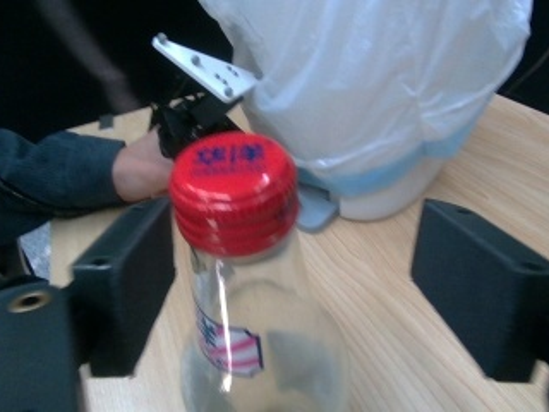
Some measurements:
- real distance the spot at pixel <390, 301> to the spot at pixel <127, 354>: 0.25 m
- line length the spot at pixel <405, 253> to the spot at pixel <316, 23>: 0.20 m
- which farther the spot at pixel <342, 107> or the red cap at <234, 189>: the spot at pixel <342, 107>
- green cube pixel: no green cube visible
